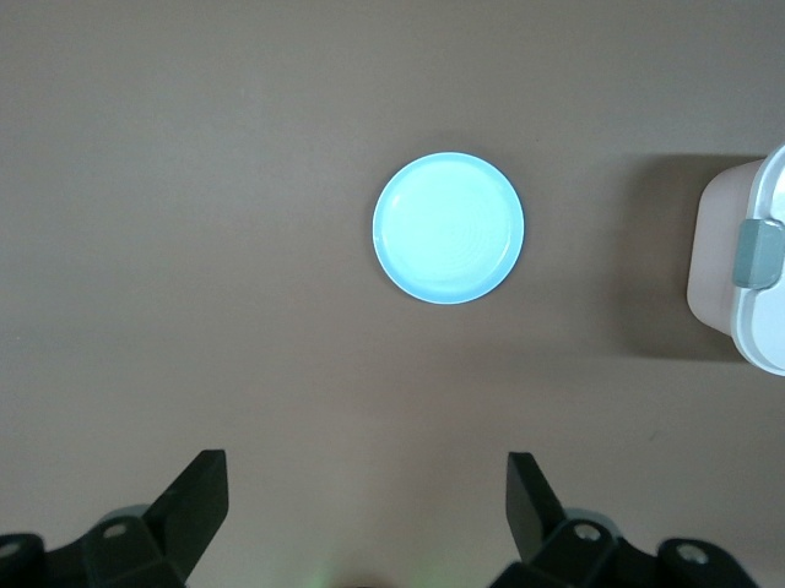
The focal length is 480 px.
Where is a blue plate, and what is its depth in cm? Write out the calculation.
Location: (448, 217)
Opposite edges: (373, 228), (523, 228)
Size in the image = 523 − 373 = 150 px
True size ≈ 18.5 cm
Depth = focal length × true size / size in the image = 480 × 18.5 / 150 = 59.2 cm
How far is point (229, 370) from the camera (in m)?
0.65
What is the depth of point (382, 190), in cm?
60.0
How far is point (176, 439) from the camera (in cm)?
66.9
